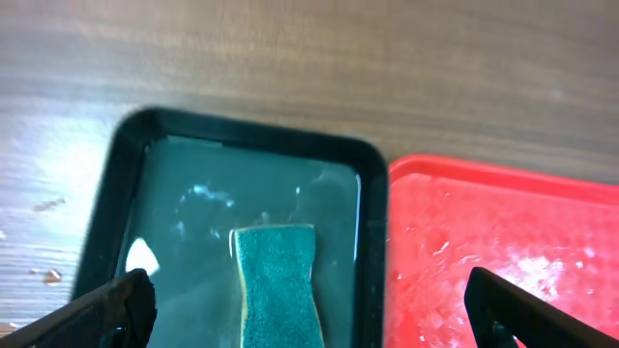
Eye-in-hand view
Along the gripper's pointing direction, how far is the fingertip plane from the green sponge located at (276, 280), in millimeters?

82

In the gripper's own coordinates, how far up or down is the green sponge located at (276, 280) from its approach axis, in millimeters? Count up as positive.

-79

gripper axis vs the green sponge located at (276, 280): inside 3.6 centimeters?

No.

